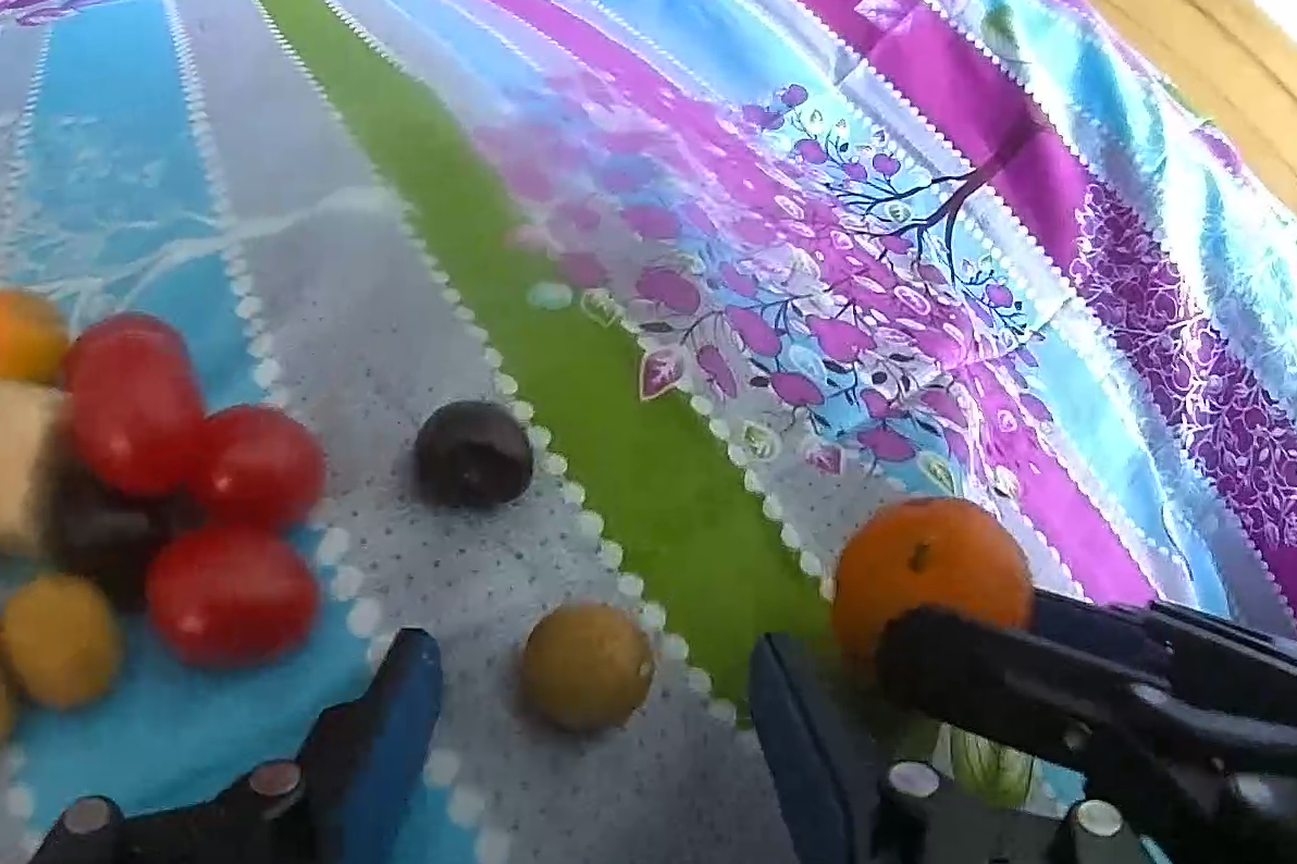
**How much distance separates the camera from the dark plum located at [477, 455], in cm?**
Maybe 13.8 cm.

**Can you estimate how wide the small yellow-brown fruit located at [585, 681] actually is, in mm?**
I'd estimate 24 mm.

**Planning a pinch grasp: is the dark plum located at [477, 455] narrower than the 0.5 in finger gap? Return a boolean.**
false

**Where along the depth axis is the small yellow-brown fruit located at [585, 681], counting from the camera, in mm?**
Approximately 109 mm.

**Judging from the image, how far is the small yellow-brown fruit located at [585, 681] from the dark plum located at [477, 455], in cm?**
roughly 5.3 cm

